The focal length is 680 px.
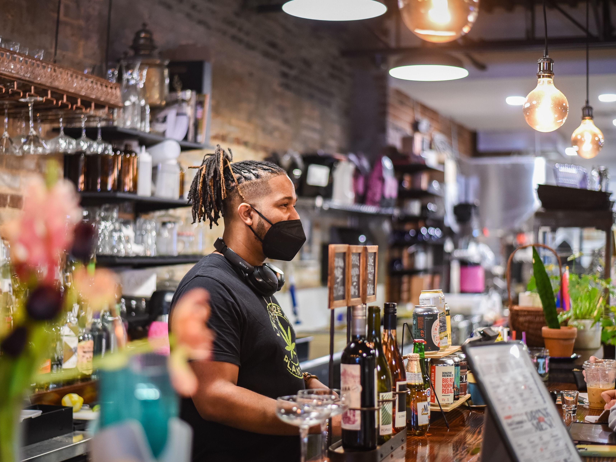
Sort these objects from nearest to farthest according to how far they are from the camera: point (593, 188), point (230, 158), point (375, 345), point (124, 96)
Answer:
point (375, 345), point (230, 158), point (124, 96), point (593, 188)

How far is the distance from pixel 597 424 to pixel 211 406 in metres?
1.14

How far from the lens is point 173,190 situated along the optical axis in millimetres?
3833

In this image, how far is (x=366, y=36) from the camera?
23.2 feet

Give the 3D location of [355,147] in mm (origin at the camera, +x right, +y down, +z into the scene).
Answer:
(499, -875, 7170)

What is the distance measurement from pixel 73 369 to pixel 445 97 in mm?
6116

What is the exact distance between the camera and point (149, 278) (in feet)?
13.0

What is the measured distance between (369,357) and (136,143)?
2.69 m

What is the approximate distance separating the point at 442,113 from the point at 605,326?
20.3ft

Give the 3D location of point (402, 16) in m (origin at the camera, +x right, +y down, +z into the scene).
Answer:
(0.27, -0.60, 1.91)

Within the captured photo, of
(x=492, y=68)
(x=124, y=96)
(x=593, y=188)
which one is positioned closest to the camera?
(x=124, y=96)

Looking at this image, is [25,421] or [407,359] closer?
[407,359]

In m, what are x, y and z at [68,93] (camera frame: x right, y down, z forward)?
(-1.00, -0.57, 2.83)

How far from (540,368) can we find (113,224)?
2099 mm

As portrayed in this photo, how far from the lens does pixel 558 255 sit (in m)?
3.75

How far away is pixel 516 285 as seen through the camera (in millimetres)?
8390

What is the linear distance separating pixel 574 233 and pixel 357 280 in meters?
7.70

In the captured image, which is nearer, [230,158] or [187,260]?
[230,158]

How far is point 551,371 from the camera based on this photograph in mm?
2878

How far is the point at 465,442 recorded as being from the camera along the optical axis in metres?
1.77

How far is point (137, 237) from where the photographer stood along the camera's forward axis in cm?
364

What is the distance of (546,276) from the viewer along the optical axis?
3.02m
